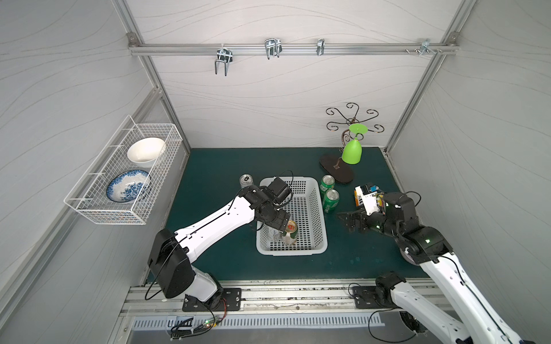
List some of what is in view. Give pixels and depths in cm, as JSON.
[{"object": "gold top green can", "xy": [291, 230], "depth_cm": 80.1}, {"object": "green can front", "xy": [331, 197], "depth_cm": 91.0}, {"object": "green can", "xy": [328, 182], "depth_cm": 96.0}, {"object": "aluminium base rail", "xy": [259, 297], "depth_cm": 76.2}, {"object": "green plastic goblet", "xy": [351, 154], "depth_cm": 94.0}, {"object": "aluminium top rail", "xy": [414, 48], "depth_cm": 81.9}]
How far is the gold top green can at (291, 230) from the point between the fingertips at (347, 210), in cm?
22.1
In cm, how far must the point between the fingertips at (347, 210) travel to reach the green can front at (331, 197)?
18.3
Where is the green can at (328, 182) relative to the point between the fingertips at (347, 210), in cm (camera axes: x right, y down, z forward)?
-1.4, -8.4, 23.1
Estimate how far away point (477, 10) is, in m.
0.732
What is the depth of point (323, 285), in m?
0.793
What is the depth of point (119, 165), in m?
0.694
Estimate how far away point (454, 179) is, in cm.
81.2
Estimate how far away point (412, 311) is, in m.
0.581
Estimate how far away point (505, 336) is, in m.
0.391
